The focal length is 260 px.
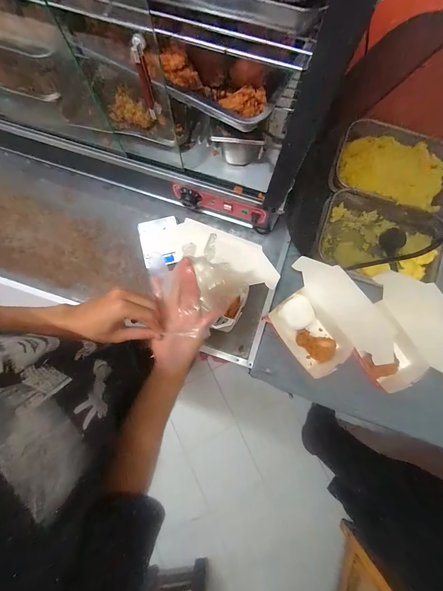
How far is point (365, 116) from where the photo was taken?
2.231 ft

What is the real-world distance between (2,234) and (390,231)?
101.9cm

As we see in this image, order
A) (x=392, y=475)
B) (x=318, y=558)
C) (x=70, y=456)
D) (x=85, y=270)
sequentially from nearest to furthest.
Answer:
(x=70, y=456)
(x=85, y=270)
(x=392, y=475)
(x=318, y=558)

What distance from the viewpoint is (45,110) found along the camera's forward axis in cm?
63.2

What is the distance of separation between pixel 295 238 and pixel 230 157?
9.85 inches

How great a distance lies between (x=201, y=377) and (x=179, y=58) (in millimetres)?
1233

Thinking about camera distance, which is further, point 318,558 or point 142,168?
point 318,558

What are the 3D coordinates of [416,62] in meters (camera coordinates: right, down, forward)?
(0.413, -0.493, 0.550)

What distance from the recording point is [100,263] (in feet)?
2.231

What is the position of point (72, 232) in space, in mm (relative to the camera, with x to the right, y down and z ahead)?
(-405, -171, 705)

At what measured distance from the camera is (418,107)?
2.067 feet

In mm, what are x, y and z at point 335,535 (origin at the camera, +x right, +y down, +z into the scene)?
(557, 1176, 1272)

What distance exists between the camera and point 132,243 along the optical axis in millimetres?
692

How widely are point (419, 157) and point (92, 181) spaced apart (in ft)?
2.868

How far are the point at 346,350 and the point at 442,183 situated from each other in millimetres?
510

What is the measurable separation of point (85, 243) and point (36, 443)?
1.917 ft

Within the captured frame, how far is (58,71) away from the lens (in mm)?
597

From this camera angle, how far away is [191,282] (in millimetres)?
395

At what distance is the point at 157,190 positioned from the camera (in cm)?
69.3

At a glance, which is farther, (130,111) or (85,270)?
(85,270)

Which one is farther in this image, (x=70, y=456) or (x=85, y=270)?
(x=85, y=270)

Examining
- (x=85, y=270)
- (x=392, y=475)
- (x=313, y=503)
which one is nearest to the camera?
(x=85, y=270)

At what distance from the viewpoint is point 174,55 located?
0.410 meters
